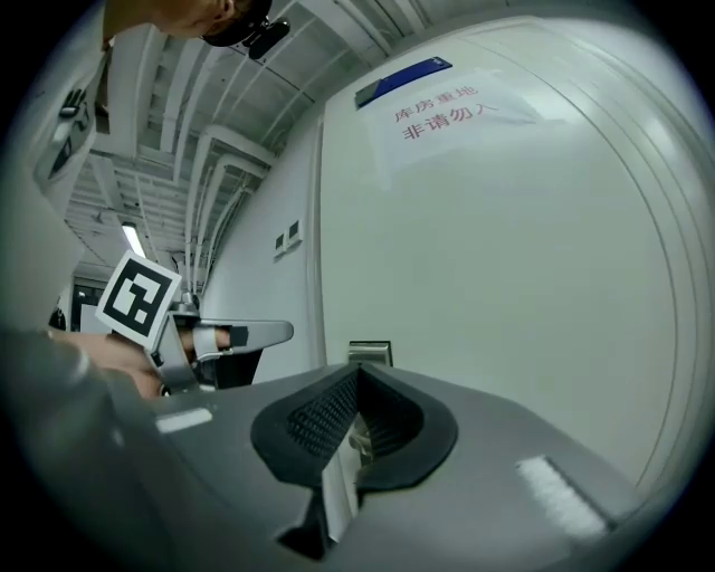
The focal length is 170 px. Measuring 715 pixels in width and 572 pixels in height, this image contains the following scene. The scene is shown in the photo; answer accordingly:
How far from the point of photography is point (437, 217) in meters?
0.205

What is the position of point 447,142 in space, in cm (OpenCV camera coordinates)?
(14.0, -22.5, 20.5)

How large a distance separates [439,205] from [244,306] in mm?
1001

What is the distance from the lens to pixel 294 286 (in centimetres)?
49.7

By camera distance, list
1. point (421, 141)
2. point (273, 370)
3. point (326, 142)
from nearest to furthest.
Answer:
point (421, 141)
point (326, 142)
point (273, 370)

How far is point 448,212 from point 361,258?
0.142 meters

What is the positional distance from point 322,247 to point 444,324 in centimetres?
24.8

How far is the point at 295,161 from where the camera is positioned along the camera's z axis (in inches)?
26.61

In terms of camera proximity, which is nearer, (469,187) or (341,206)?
(469,187)

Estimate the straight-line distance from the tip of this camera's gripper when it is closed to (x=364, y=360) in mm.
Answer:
131

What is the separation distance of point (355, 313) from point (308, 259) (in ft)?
0.788

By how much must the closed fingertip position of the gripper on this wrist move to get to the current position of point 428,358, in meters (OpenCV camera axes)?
(0.090, 0.038, 0.079)

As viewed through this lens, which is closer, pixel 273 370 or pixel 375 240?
pixel 375 240

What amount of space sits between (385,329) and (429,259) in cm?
10.8

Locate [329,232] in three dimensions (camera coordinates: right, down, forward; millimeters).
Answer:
(-59, -96, 315)

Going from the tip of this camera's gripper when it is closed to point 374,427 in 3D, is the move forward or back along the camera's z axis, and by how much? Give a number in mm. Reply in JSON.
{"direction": "back", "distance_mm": 22}

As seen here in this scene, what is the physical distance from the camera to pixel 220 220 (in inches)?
51.55

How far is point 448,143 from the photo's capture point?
0.205 meters

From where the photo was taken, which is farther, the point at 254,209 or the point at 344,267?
the point at 254,209

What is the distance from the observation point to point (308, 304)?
0.410 m

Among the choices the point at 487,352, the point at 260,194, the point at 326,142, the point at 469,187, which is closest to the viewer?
the point at 487,352

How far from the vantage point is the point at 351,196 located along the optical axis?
298 millimetres

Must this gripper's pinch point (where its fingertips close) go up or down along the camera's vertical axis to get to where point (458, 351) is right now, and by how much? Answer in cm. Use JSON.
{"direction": "down", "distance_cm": 2.5}

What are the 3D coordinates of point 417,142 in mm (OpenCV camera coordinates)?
(100, -245, 236)

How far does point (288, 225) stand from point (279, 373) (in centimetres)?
53.0

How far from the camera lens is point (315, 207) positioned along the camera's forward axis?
453 mm

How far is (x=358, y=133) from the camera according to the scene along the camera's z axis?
1.061 ft
